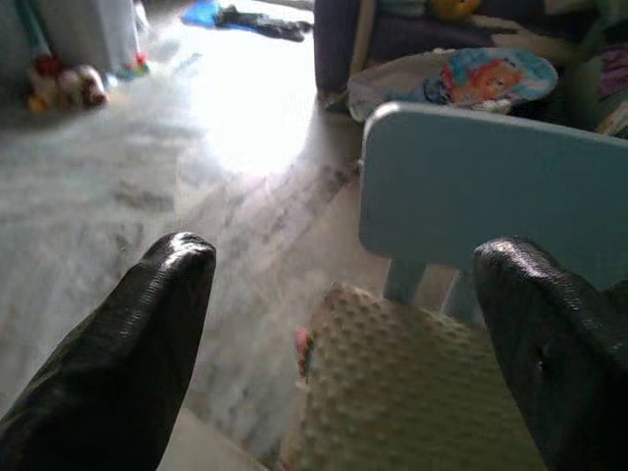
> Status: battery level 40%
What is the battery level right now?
The battery level is 40%.
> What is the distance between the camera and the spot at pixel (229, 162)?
4.4 ft.
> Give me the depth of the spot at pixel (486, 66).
4.7 ft.
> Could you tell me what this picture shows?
A dim room with a shiny grey floor, a blue-grey chair with a bumpy cover on its seat, some colourful items in the background, and two black gripper fingers in front.
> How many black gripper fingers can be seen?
Two
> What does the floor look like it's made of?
Polished stone, perhaps marble
